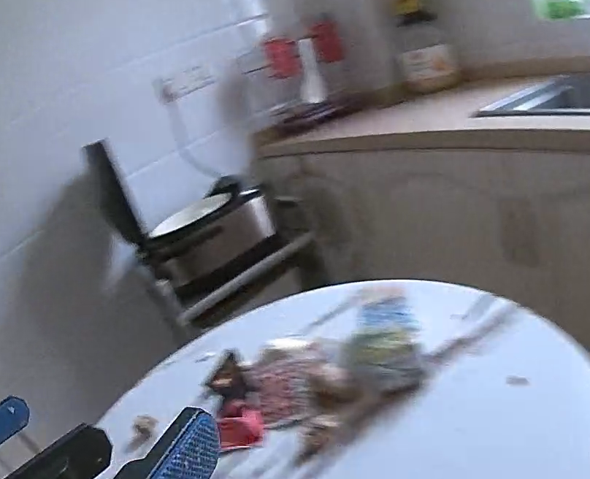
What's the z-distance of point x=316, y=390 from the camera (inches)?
16.2 in

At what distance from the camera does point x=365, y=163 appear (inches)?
41.0 in

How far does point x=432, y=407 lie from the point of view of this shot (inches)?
13.8 in

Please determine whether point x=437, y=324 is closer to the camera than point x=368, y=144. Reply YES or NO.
YES

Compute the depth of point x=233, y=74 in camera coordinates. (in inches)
55.8 in

